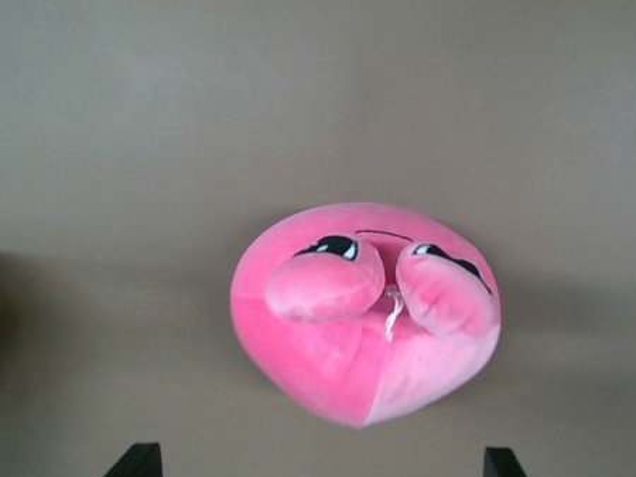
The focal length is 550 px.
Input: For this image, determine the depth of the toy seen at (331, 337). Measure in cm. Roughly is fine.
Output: about 30 centimetres
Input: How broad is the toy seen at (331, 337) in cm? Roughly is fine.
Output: about 18 centimetres
